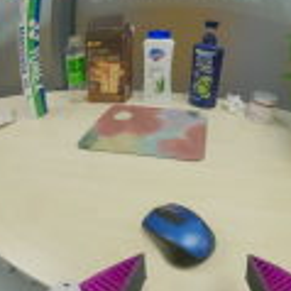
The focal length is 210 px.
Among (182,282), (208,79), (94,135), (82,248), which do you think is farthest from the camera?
(208,79)

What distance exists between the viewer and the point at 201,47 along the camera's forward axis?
1.553 ft

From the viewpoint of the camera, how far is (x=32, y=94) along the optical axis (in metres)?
0.542

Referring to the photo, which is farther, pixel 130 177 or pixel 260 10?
pixel 260 10

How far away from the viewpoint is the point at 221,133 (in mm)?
447

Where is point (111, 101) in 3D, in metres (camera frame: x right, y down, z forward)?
(-0.102, -0.127, 0.606)

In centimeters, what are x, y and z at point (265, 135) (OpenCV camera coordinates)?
(27.1, -3.0, 43.9)

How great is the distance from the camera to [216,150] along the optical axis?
394 mm

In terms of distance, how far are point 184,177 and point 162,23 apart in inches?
21.85

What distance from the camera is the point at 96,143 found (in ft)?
1.411

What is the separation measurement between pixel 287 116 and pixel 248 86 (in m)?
0.178

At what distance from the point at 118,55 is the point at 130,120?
0.613 feet

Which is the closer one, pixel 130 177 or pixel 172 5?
pixel 130 177

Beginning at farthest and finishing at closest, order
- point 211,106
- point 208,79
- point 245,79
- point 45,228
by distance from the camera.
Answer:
point 245,79 → point 211,106 → point 208,79 → point 45,228

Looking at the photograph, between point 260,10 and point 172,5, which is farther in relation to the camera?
point 172,5

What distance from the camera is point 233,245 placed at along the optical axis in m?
0.225

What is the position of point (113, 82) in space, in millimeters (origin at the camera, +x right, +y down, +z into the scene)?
(-93, -175, 571)

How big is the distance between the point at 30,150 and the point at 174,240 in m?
0.391

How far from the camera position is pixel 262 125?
481mm

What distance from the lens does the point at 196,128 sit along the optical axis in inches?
18.10

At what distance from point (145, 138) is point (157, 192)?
147mm

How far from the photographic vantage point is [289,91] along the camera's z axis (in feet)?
1.993

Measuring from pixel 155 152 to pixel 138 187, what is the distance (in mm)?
87
